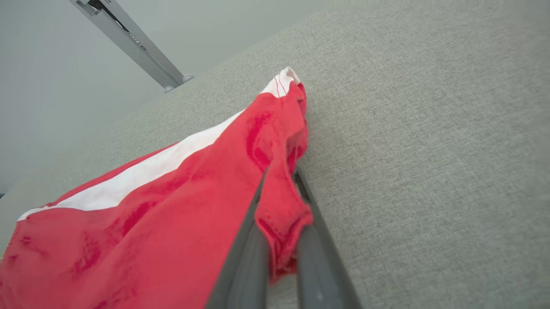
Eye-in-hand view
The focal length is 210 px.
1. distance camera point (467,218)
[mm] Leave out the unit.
116
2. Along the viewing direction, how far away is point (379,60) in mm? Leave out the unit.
197
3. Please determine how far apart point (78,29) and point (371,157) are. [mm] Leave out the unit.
689
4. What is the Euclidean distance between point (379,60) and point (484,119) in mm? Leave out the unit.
97
